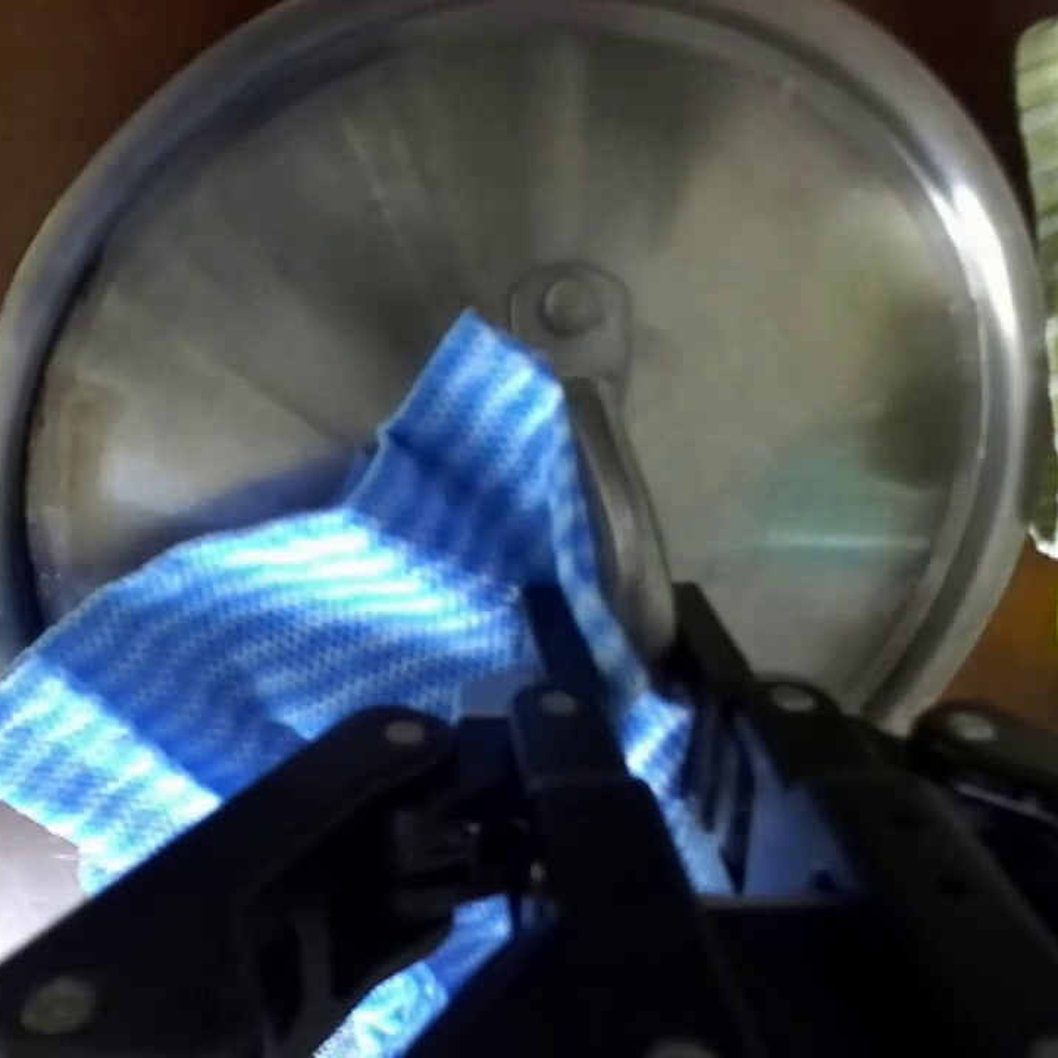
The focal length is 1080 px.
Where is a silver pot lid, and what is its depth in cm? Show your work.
Location: (409, 152)
Edge pixels: (8, 302), (1037, 375)
Span in pixels = √((1037 - 8)² + (375 - 302)²) = 1032 px
Physical span ≈ 19.3 cm
Depth = focal length · physical span / span in pixels = 1080 · 19.3 / 1032 = 20.2 cm
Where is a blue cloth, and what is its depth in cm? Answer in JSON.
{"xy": [396, 578], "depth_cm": 17.6}
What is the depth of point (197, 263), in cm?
19.8
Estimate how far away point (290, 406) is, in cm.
21.1
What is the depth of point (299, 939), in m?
0.10
